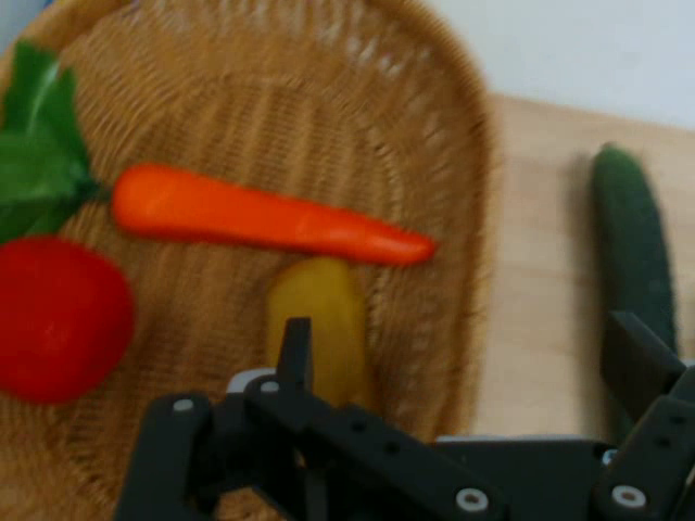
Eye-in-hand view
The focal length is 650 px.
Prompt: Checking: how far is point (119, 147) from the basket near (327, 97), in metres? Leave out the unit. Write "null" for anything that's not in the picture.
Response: 0.130

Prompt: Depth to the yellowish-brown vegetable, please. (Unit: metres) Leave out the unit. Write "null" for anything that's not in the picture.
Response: 0.310

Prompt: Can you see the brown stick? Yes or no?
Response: no

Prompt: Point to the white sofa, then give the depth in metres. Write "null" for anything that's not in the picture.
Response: null

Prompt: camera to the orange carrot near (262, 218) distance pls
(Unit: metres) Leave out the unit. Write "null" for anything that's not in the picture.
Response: 0.357

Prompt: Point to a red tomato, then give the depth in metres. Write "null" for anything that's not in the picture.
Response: (59, 315), 0.296 m

